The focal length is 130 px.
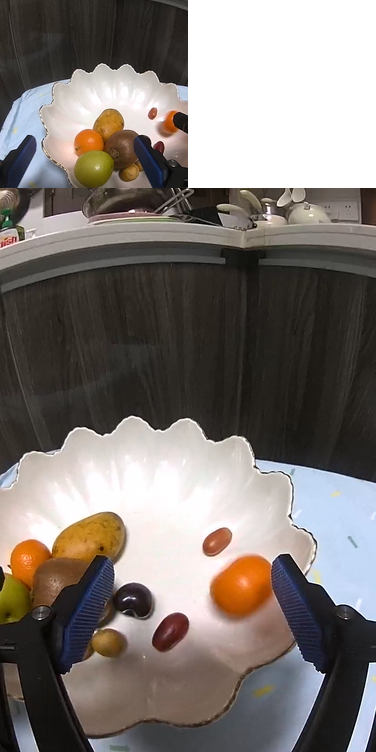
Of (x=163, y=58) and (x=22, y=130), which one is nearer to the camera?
(x=22, y=130)

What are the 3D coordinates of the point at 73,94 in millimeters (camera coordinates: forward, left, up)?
(251, 38, -1)

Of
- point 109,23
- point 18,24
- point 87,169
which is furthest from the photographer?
point 109,23

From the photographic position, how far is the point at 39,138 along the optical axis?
210 mm

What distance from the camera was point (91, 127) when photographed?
0.238 metres

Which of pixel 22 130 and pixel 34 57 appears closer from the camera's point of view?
pixel 22 130

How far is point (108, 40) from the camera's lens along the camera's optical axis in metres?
0.570

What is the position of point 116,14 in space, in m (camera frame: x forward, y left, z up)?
(0.505, -0.107, 0.359)

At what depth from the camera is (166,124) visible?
208mm

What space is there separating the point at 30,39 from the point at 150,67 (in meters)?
0.462

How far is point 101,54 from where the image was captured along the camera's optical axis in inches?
23.10

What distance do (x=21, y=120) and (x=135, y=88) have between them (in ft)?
0.861

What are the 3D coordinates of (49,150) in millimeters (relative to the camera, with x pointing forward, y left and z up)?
(137, 51, -66)

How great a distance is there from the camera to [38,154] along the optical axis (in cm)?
18.6

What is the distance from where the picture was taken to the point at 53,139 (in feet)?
0.534

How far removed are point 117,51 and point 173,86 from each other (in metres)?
0.399

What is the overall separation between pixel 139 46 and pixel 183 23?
22.3 cm

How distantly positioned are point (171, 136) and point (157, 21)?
0.405 m

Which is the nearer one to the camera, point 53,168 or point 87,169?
point 87,169

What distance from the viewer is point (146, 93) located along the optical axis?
0.290 metres

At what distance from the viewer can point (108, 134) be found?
0.627 ft

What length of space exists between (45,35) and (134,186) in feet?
1.400

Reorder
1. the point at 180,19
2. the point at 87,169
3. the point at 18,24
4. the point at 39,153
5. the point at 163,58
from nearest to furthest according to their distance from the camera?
the point at 87,169
the point at 39,153
the point at 18,24
the point at 180,19
the point at 163,58
